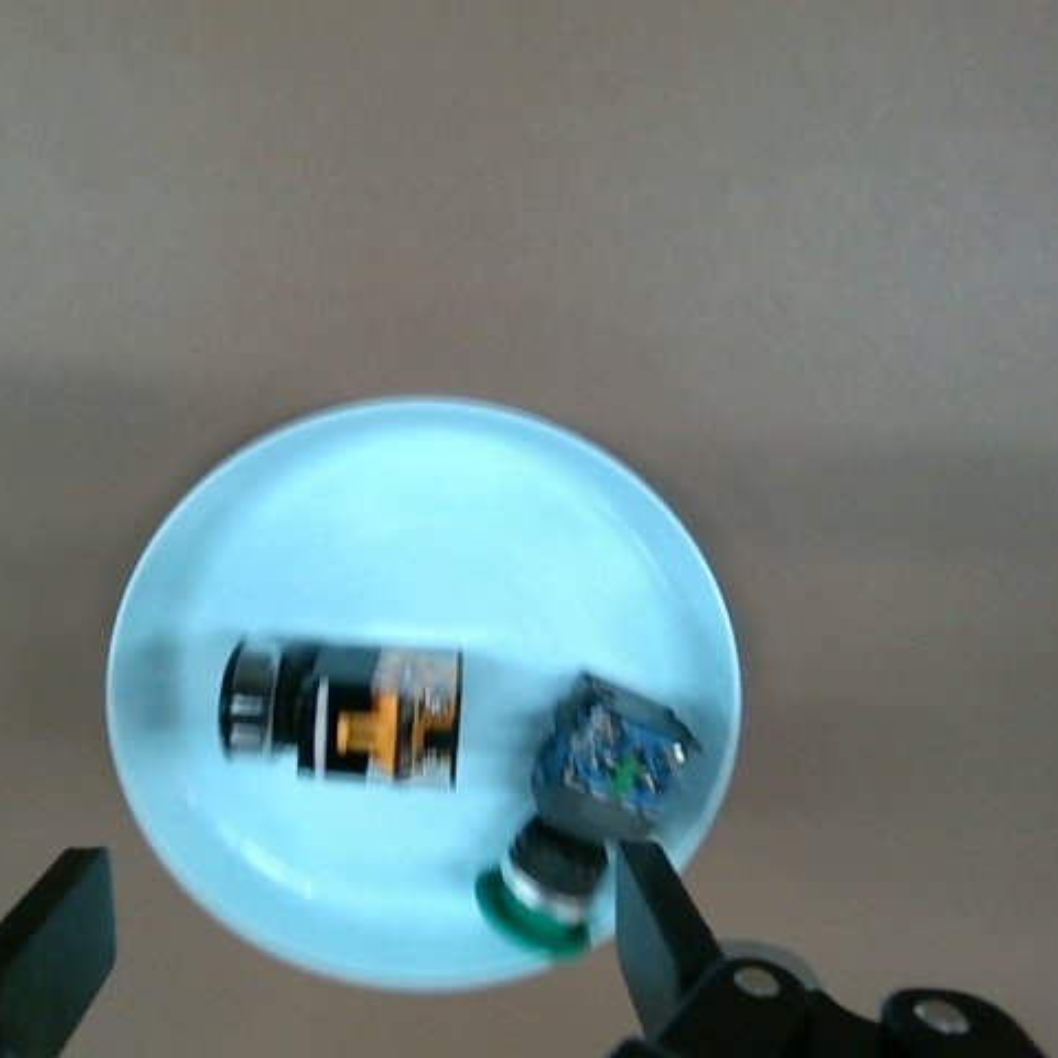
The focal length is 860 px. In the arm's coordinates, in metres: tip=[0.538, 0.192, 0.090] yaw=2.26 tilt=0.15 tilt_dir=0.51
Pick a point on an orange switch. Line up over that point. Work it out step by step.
Orange switch: at (351, 724)
Spot straight below the gripper: (392, 709)
Error right in the image: about -0.011 m
Error up in the image: about -0.004 m
Image right, in the arm's axes = (cos(yaw), sin(yaw)) = (cos(2.26), sin(2.26)) = (-0.636, 0.772)
Image up, in the arm's axes = (-sin(yaw), cos(yaw)) = (-0.772, -0.636)
Move = error right * image right + error up * image up = -0.011 * (-0.636, 0.772) + (-0.004) * (-0.772, -0.636) = (0.010, -0.006) m
Target = tip + move = (0.538, 0.192) + (0.010, -0.006) = (0.548, 0.186) m
Distance to move = sqrt(0.010^2 + (-0.006)^2) = 0.012 m
Lined up before the move (within 0.02 m)? 0.012 < 0.02, so yes
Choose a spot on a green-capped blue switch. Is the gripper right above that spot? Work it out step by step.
Green-capped blue switch: at (591, 796)
Spot straight below the gripper: (392, 709)
Error right in the image: about 0.055 m
Error up in the image: about -0.030 m
Image right, in the arm's axes = (cos(yaw), sin(yaw)) = (cos(2.26), sin(2.26)) = (-0.636, 0.772)
Image up, in the arm's axes = (-sin(yaw), cos(yaw)) = (-0.772, -0.636)
Move = error right * image right + error up * image up = 0.055 * (-0.636, 0.772) + (-0.030) * (-0.772, -0.636) = (-0.012, 0.062) m
Target = tip + move = (0.538, 0.192) + (-0.012, 0.062) = (0.526, 0.254) m
Distance to move = sqrt((-0.012)^2 + 0.062^2) = 0.063 m
Lined up (within 0.02 m)? 0.063 >= 0.02, so no
